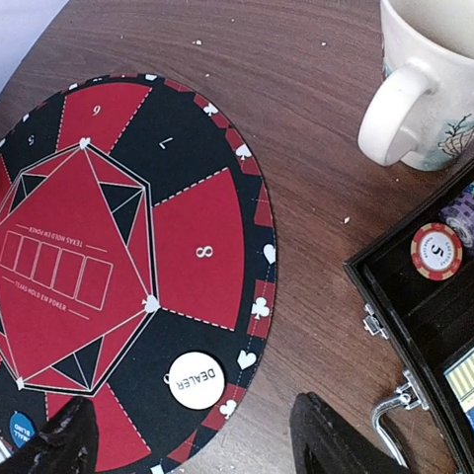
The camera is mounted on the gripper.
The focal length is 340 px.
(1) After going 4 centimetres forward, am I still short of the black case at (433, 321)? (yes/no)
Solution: yes
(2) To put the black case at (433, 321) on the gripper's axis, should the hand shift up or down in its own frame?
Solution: down
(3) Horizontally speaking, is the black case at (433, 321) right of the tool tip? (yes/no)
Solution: yes
